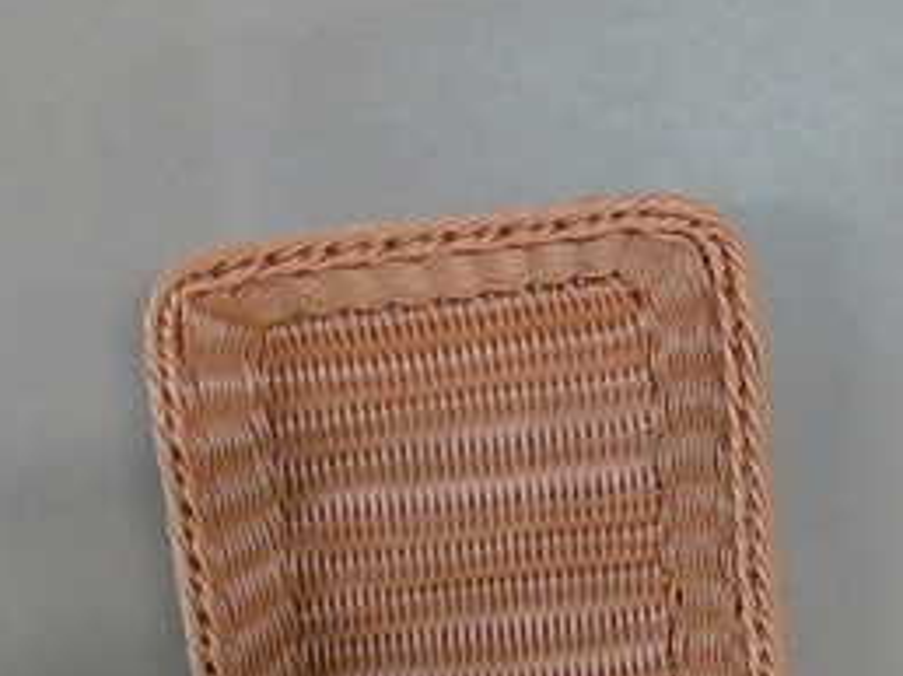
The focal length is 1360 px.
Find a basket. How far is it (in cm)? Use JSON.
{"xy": [467, 446], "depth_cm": 59.6}
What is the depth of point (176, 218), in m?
0.587
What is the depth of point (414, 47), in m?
0.575
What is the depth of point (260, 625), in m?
0.593
